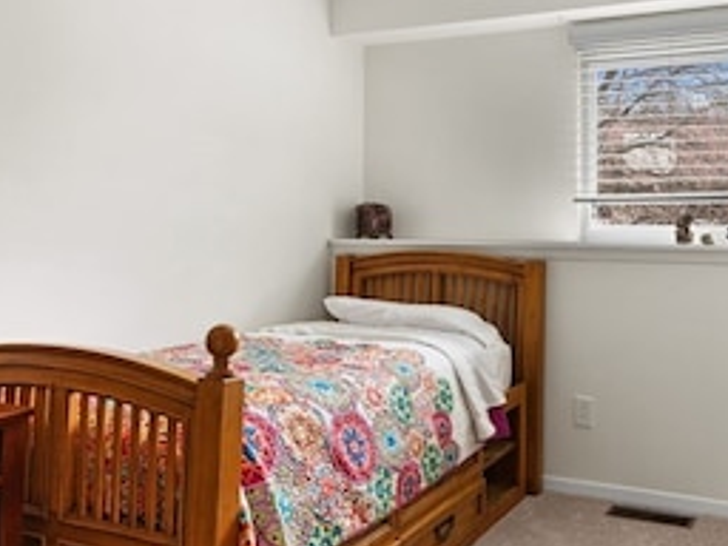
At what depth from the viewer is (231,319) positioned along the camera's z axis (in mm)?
3602

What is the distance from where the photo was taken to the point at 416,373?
9.44 feet

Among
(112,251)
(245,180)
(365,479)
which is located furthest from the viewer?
(245,180)

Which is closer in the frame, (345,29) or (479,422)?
(479,422)

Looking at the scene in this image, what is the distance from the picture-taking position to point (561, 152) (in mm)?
3827

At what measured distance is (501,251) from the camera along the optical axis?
3742mm

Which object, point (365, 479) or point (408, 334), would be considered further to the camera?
point (408, 334)

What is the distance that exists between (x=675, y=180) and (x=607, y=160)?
32 cm

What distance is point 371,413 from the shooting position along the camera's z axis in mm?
2557

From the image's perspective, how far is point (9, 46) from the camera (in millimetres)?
2675

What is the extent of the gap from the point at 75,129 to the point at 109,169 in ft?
0.62

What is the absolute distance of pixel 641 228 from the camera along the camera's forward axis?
3.70 metres

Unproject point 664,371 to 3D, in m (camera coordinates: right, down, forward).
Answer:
(1.23, 0.40, 3.43)

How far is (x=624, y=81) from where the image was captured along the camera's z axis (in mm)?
3713

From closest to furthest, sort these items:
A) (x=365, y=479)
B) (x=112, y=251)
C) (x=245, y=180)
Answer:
(x=365, y=479) → (x=112, y=251) → (x=245, y=180)

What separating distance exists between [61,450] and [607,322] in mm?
2205

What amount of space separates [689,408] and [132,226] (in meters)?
2.25

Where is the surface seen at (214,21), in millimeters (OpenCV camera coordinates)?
(-581, -1001, 3413)

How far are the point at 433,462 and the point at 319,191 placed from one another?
5.38 ft

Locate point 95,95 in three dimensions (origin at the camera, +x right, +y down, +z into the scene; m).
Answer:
(-0.89, -0.60, 2.94)

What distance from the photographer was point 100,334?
119 inches

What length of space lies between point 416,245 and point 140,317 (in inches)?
51.7

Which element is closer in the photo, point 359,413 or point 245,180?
point 359,413
